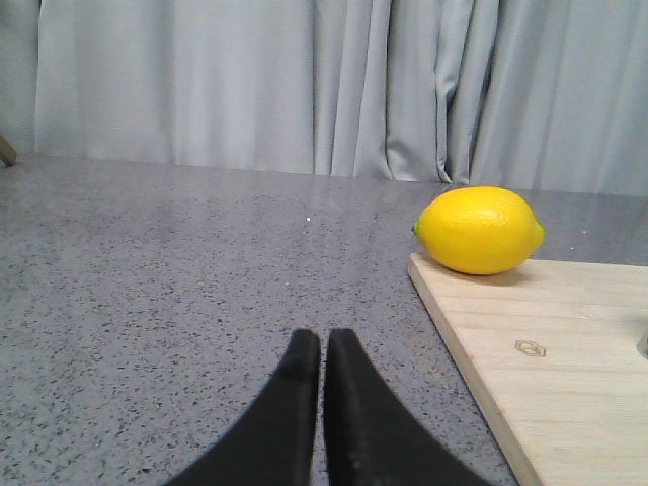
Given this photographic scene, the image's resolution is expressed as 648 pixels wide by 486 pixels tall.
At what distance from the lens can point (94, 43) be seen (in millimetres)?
624

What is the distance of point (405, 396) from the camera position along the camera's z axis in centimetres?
26.7

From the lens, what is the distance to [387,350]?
0.31 m

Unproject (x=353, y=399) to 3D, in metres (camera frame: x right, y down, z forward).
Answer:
(0.005, 0.029, 0.083)

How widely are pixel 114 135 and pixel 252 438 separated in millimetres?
676

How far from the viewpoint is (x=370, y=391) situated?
8.6 cm

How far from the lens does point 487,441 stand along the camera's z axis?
0.24m

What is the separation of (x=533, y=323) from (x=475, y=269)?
5.7 centimetres

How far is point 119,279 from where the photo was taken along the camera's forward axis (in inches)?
14.32

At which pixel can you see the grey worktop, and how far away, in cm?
(182, 263), 39.9 cm

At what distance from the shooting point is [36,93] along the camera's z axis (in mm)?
640

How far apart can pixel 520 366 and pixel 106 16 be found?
1.985 ft

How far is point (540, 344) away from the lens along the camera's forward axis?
0.30 meters

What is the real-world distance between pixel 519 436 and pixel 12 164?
2.064 feet

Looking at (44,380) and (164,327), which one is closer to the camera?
(44,380)

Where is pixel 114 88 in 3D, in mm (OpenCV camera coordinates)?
(-271, -173, 650)

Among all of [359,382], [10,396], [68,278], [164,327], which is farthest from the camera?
[68,278]

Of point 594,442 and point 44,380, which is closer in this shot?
point 594,442
